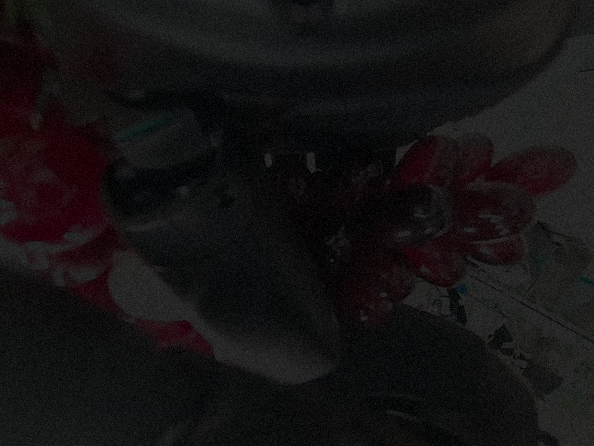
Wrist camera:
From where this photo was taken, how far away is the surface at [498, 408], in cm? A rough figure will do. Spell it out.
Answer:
Ten centimetres
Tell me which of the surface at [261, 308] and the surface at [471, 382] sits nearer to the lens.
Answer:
The surface at [261, 308]
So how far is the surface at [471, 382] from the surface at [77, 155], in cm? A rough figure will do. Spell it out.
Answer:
Fifteen centimetres
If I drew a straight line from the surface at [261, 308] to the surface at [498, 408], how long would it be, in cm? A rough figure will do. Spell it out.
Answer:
Ten centimetres
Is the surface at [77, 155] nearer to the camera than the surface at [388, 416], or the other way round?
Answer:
The surface at [77, 155]
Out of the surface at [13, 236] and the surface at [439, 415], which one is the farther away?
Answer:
The surface at [439, 415]
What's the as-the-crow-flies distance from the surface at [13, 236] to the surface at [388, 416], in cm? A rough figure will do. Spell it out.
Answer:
Thirteen centimetres
